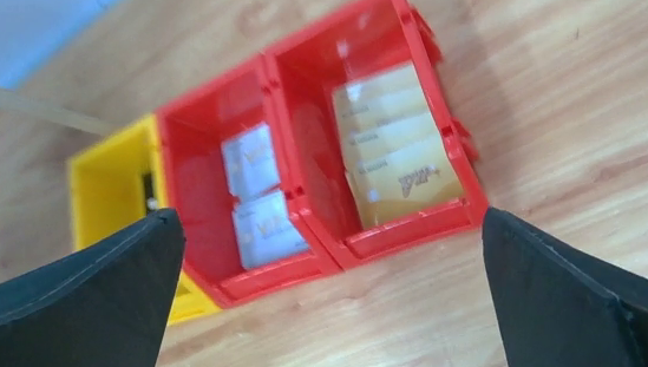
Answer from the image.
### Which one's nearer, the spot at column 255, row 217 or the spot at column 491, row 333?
the spot at column 491, row 333

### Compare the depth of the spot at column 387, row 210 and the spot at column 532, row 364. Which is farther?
the spot at column 387, row 210

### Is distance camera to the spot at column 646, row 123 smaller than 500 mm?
yep

